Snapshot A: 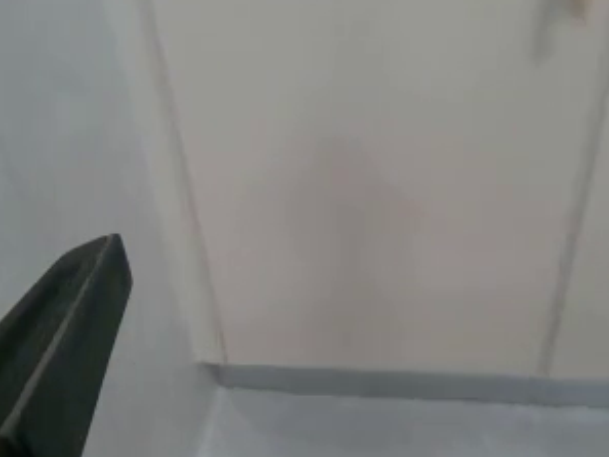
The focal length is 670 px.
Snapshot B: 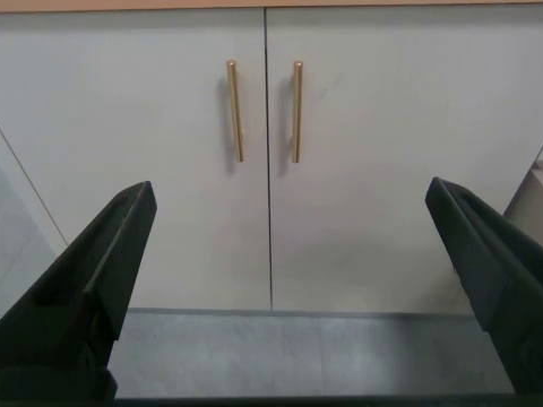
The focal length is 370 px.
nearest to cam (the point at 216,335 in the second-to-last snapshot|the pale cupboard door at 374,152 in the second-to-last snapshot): the pale cupboard door at 374,152 in the second-to-last snapshot
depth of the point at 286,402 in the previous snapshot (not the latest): 904 mm
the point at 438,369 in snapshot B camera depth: 843 mm
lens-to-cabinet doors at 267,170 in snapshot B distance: 562 mm
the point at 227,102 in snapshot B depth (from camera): 485 mm
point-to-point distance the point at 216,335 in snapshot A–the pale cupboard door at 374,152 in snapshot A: 310 mm
